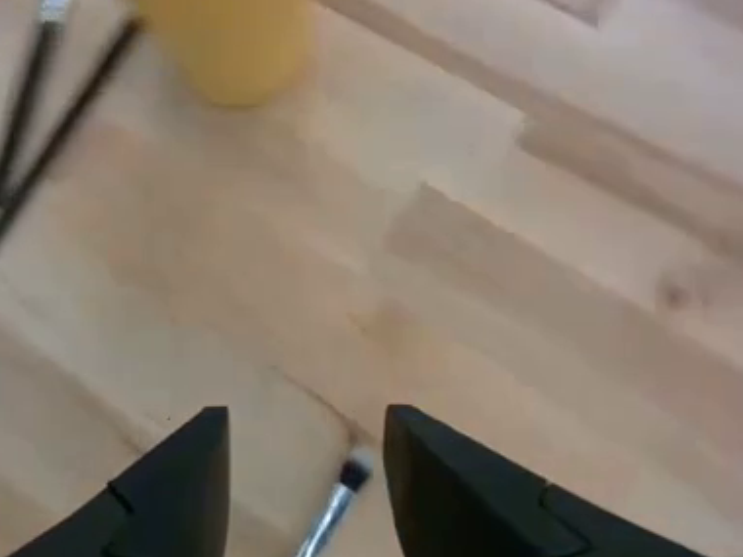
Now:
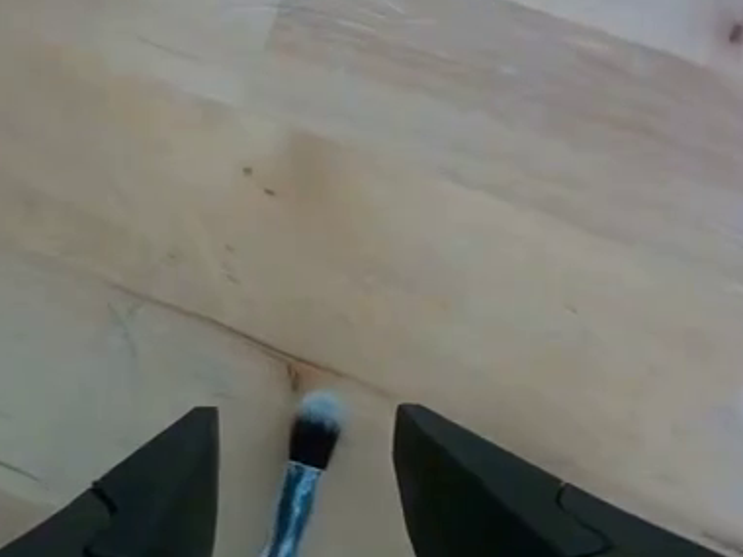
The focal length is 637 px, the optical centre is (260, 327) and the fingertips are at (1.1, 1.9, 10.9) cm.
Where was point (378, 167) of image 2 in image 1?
[431, 331]
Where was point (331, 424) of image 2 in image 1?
[368, 467]
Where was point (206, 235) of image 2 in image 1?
[320, 347]
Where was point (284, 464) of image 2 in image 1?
[334, 485]
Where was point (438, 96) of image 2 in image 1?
[480, 297]
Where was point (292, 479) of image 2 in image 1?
[334, 492]
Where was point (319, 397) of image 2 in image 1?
[363, 450]
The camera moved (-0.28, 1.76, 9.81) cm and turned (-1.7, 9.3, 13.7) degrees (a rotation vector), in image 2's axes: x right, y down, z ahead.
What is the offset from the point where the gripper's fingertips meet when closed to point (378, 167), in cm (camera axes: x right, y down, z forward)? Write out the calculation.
In image 1: (431, 331)
Lens distortion: small
Corrected for the turn = (431, 331) rotated by (1.7, -9.3, -13.7) degrees = (319, 285)
Disparity in y = 285 − 167 = 118 px
Pixels from centre = 285 − 327 = -42 px
Depth = (focal length × move down − pixels from centre × move ahead) / disparity = (637 × 1.76 − (-42) × 9.81) / 118 = (1121.12 − (-412.02)) / 118 = 1533.14 / 118 = 13.0 cm
Right of the camera = (x − centre x) × depth / focal length = (378 − 260) × 13.0 / 637 = 2.4 cm
Down from the camera = (y − centre y) × depth / focal length = (167 − 327) × 13.0 / 637 = -3.3 cm
From the fingertips = (right, down, depth) − fingertips = (2.4, -3.3, 13.0) − (1.1, 1.9, 10.9) = (1.3, -5.2, 2.1) cm
If I closed now, would that point be between the fingertips? no
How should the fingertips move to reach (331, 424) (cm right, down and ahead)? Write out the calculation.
In image 1: (368, 467)
Lens distortion: small
Corrected for the turn = (368, 467) rotated by (1.7, -9.3, -13.7) degrees = (291, 428)
Disparity in x = 291 − 331 = -40 px
Pixels from centre = 291 − 260 = 31 px
Depth = (focal length × move right − pixels from centre × move ahead) / disparity = (637 × (-0.28) − 31 × 9.81) / (-40) = (-178.36 − 304.11) / (-40) = -482.47 / (-40) = 12.1 cm
Right of the camera = (x − centre x) × depth / focal length = (331 − 260) × 12.1 / 637 = 1.3 cm
Down from the camera = (y − centre y) × depth / focal length = (424 − 327) × 12.1 / 637 = 1.8 cm
From the fingertips = (right, down, depth) − fingertips = (1.3, 1.8, 12.1) − (1.1, 1.9, 10.9) = (0.2, -0.1, 1.2) cm
If I closed now, would that point be between the fingertips? maybe
